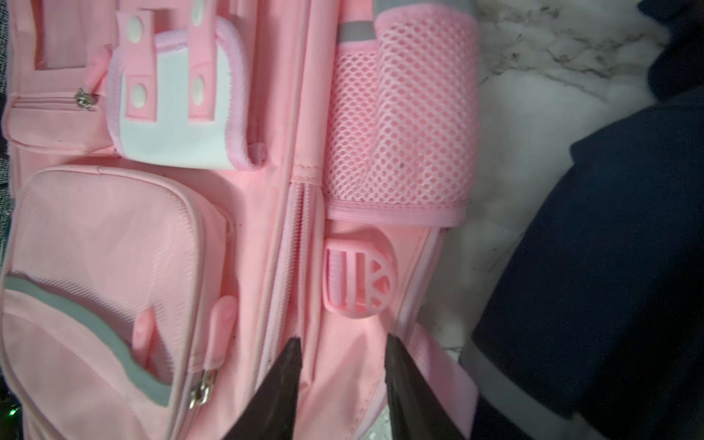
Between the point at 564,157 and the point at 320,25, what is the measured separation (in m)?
0.114

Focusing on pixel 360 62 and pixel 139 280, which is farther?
pixel 139 280

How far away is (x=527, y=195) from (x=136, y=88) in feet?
0.678

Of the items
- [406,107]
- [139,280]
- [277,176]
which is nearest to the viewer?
[406,107]

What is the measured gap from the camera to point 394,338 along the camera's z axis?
89 mm

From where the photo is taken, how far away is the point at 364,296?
0.107 meters

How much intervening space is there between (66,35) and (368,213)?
0.792 feet

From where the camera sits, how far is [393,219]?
0.100 m

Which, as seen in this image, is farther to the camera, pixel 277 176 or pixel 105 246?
pixel 105 246

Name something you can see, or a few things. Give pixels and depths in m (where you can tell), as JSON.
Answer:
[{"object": "mesh pocket", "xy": [400, 126]}, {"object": "navy bag", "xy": [610, 267]}, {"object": "round buckle", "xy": [360, 280], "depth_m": 0.108}, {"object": "marble worktop", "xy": [552, 69], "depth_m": 0.107}, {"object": "pink backpack", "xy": [114, 236], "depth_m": 0.142}, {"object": "zipper", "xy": [296, 228], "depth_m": 0.107}]

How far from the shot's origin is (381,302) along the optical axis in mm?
103

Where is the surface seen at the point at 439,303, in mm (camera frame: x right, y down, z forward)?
(48, 41, 124)

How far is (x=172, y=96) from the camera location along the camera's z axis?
0.411ft

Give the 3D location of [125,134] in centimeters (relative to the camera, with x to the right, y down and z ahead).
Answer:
(-12.7, -4.4, 14.3)

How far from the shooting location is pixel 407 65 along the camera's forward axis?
0.290ft

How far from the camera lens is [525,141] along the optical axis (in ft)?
0.361

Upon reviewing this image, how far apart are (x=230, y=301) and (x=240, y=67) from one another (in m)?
0.100

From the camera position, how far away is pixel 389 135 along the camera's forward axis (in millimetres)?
93
